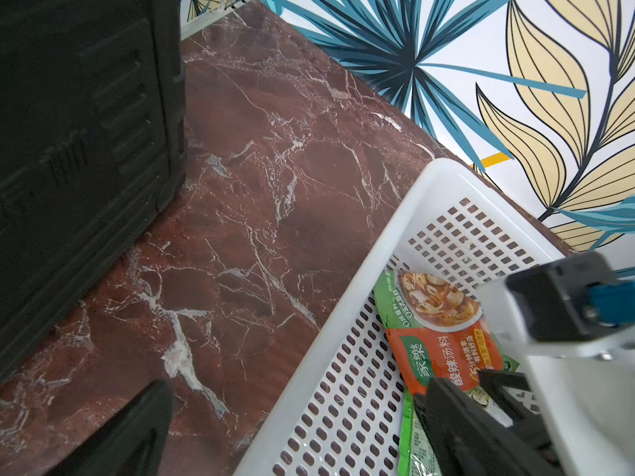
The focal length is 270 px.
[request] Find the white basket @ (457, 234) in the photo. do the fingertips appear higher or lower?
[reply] The fingertips are lower in the photo.
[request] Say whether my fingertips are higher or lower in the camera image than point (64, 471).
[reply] The fingertips are higher in the camera image.
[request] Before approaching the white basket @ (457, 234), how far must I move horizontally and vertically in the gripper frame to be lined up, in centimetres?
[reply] Move 17.1 centimetres to the right and 3.9 centimetres down.
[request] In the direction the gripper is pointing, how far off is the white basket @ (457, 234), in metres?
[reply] The white basket @ (457, 234) is 0.196 metres ahead.
